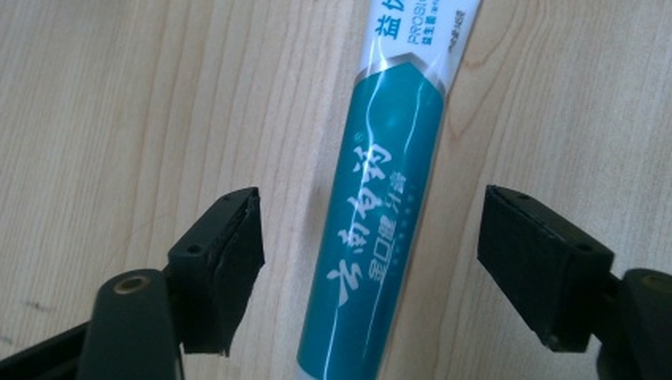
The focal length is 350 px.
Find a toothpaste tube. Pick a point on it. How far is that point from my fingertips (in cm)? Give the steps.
Where the fingertips would meet: pixel (365, 212), depth ~ 11.4 cm
Toothpaste tube: pixel (373, 230), depth ~ 11.3 cm
Ahead = object depth - fingertip depth = 11.3 - 11.4 = -0.1 cm
Right of the fingertips ~ 0.2 cm
Down from the fingertips ~ 0.6 cm
Total distance = sqrt(ahead**2 + right**2 + down**2) = sqrt((-0.1)**2 + 0.2**2 + 0.6**2) = 0.6 cm
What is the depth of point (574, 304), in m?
0.069
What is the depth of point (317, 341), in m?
0.113
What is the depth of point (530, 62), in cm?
12.7
